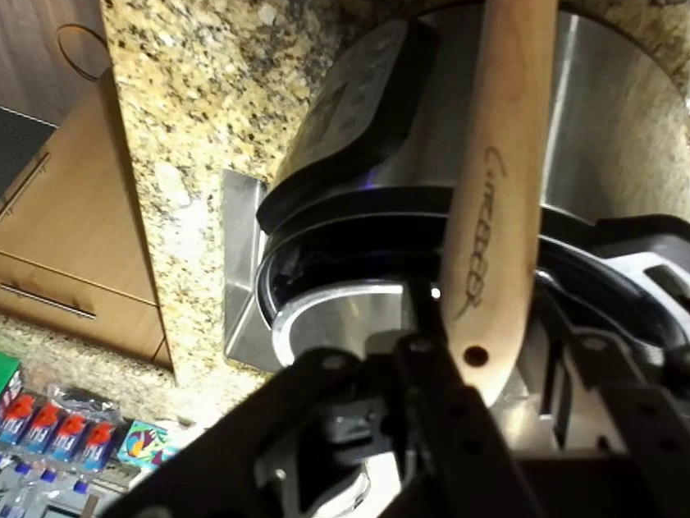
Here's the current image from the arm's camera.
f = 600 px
Checking: how far is point (239, 377) from my camera right now in inches? A rough figure will do. Spell it out.
Answer: forty-one inches
Checking: how far is point (528, 70) from my camera right now in inches? A rough figure will do. Spell it out.
Answer: six inches
Checking: how far is point (354, 358) from my camera right now in inches? A rough figure will do. Spell it out.
Answer: five inches
Checking: how far is point (619, 298) from my camera right now in inches? A rough figure will do. Spell it out.
Answer: ten inches
